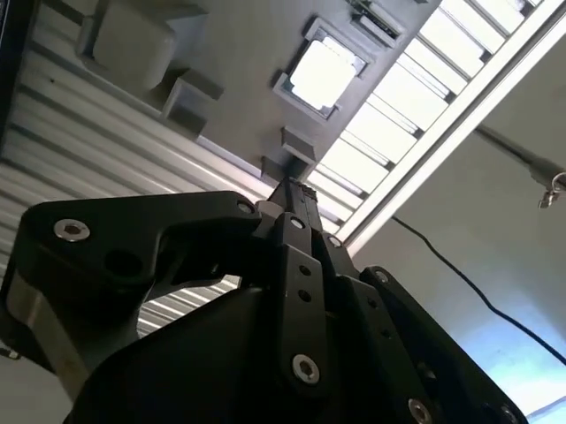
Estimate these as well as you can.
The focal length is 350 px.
Which sits closer to the camera, the point at column 119, row 74 or the point at column 481, row 230, in this frame?
=> The point at column 119, row 74.
I want the one farther from the camera, the point at column 338, row 352 or the point at column 439, row 83.
=> The point at column 439, row 83.
Now find how far the point at column 338, row 352 is from the point at column 119, row 74. (Unit: centimetres)
=> 15.1 cm.
distance camera the point at column 458, row 67
(Unit: centimetres)
=> 29.6 cm.
How far from the camera would you say the point at column 486, row 163 is, in centimetres?
=> 120.7 cm.
Work out how far the point at column 439, row 83 is from the point at column 458, row 67. (Unit: centimetres)
=> 1.8 cm.
Given 60 cm, is the point at column 109, row 174 nearer the camera than that?
=> Yes.
dist the point at column 109, row 174 to the point at column 481, row 230, in centimetres?
=> 139.3 cm.
